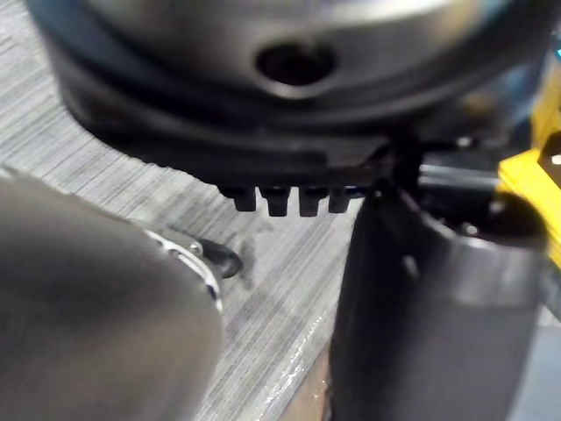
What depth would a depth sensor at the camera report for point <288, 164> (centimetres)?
6.1 cm
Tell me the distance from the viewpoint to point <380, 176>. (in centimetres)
6.0 cm
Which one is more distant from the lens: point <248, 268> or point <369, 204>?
Point <248, 268>
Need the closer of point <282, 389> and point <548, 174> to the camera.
Point <282, 389>
